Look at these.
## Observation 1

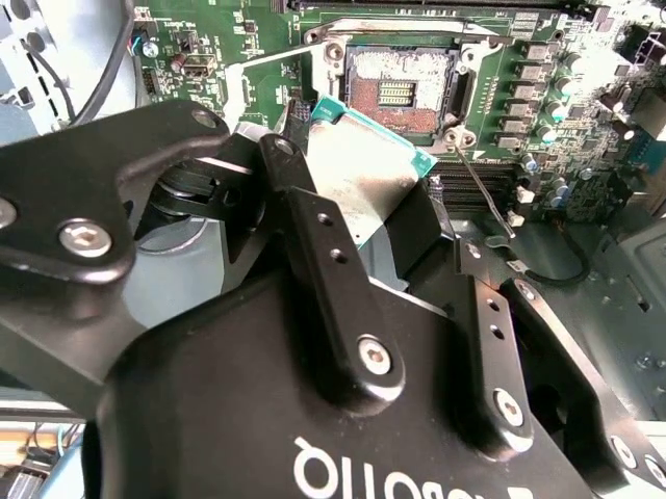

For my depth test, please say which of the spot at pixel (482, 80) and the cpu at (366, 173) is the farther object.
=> The spot at pixel (482, 80).
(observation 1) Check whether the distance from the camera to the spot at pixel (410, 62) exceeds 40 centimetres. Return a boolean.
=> False
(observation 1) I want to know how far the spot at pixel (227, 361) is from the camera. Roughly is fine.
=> Approx. 6 centimetres.
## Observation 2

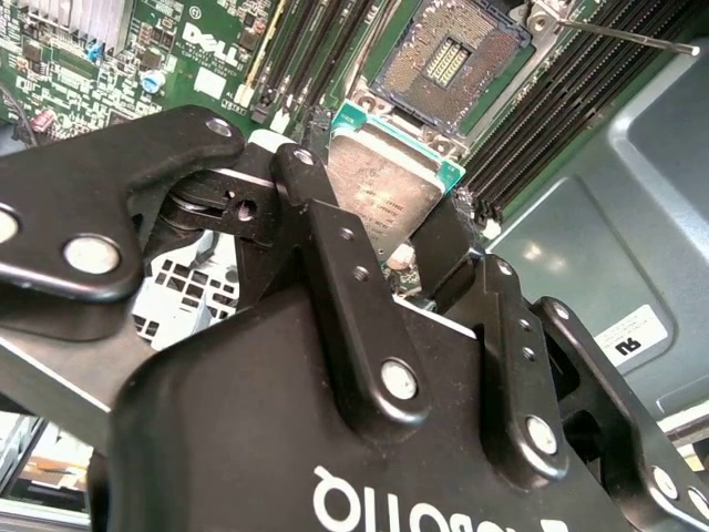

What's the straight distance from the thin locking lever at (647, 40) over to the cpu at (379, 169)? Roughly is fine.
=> Approx. 10 centimetres.
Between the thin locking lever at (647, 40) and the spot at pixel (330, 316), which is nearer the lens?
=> The spot at pixel (330, 316).
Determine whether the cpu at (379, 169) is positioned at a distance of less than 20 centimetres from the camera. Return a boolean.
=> True
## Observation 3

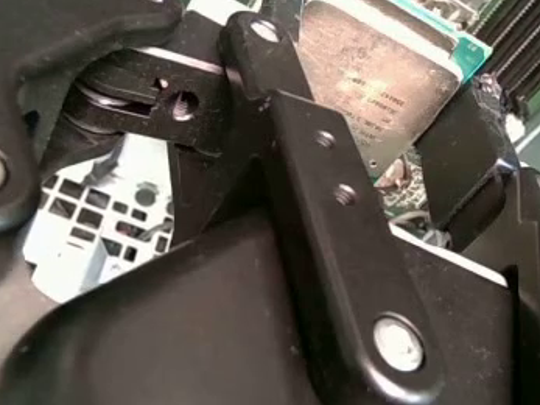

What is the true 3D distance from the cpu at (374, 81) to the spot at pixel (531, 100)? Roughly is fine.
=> Approx. 13 centimetres.
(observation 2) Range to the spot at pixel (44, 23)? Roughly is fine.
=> Approx. 20 centimetres.
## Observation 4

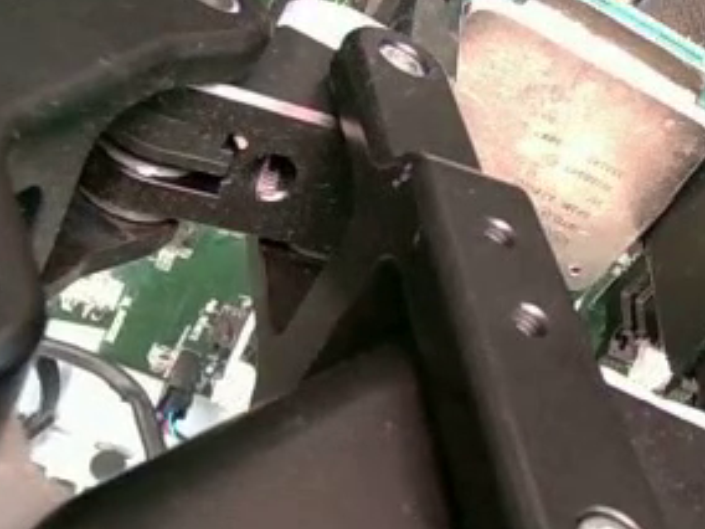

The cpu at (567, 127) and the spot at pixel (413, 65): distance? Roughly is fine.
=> Approx. 4 centimetres.
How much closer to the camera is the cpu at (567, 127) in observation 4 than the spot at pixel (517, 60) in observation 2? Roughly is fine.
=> 6 centimetres.
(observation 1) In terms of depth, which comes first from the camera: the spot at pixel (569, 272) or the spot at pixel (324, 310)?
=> The spot at pixel (324, 310).
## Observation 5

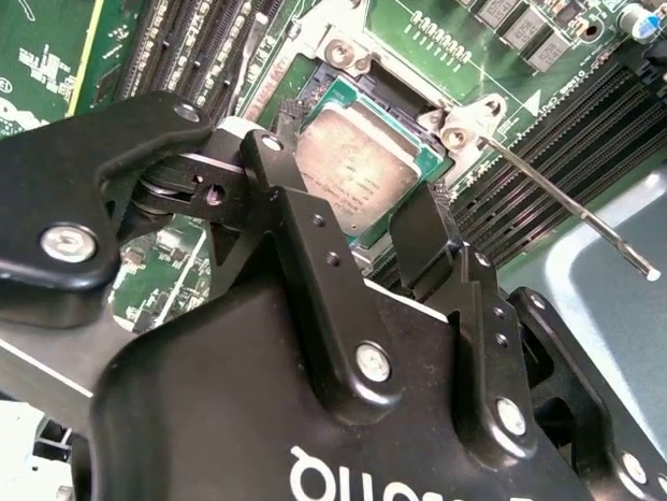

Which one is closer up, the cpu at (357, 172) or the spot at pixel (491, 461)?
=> The spot at pixel (491, 461).
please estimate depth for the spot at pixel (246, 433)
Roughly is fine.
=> Approx. 6 centimetres.
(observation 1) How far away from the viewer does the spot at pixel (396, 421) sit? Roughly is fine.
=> Approx. 7 centimetres.
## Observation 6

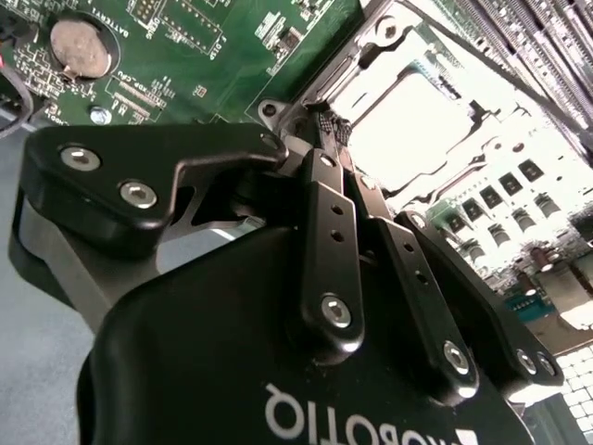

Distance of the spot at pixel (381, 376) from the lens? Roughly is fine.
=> Approx. 7 centimetres.
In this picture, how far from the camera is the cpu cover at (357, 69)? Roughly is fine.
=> Approx. 13 centimetres.
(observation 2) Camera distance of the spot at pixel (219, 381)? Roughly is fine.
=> Approx. 6 centimetres.
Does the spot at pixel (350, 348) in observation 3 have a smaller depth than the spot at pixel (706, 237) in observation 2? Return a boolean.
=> True
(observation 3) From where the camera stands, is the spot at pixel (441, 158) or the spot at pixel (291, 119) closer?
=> The spot at pixel (291, 119).
